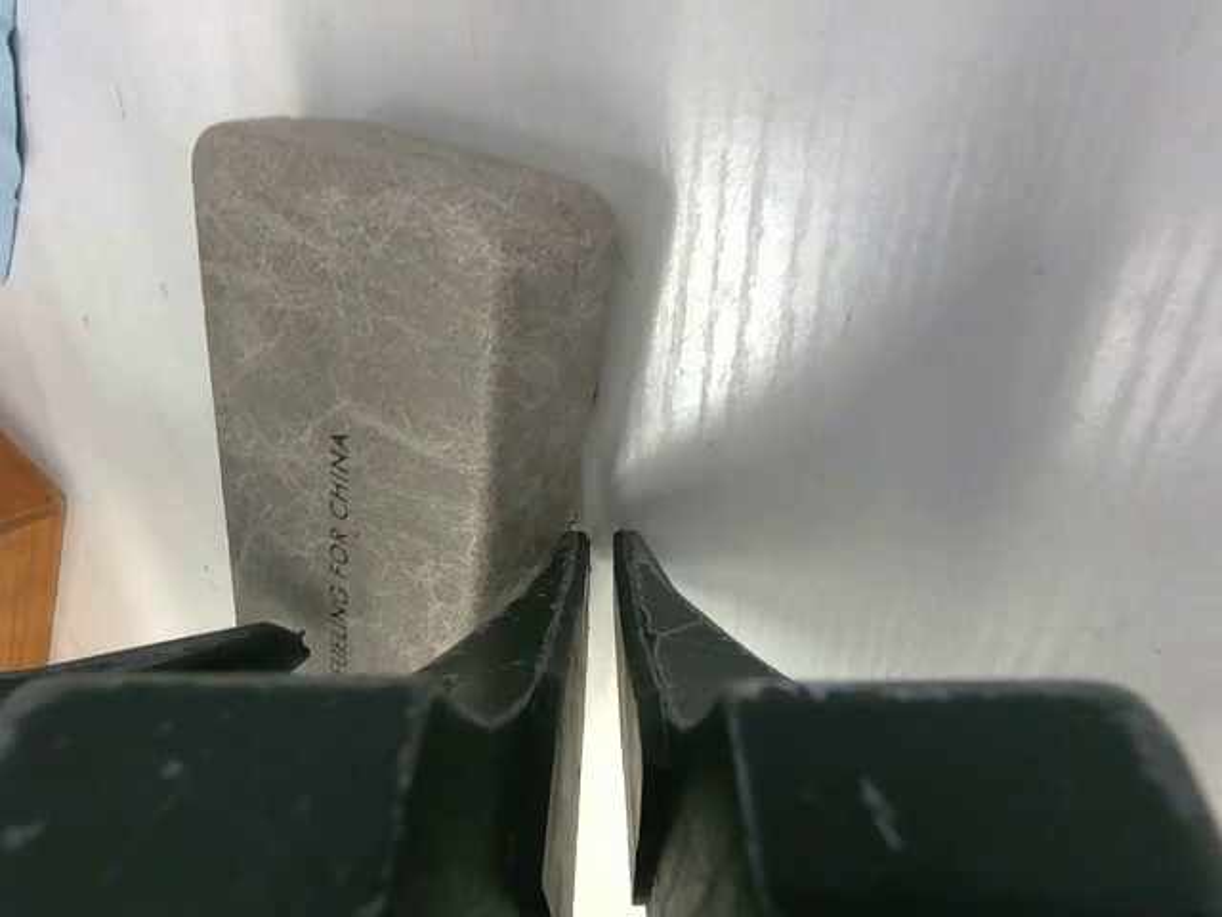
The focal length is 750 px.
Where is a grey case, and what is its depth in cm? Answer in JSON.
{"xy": [405, 287], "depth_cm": 10.9}
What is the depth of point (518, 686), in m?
0.075
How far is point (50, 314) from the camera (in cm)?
21.9
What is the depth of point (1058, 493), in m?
0.110
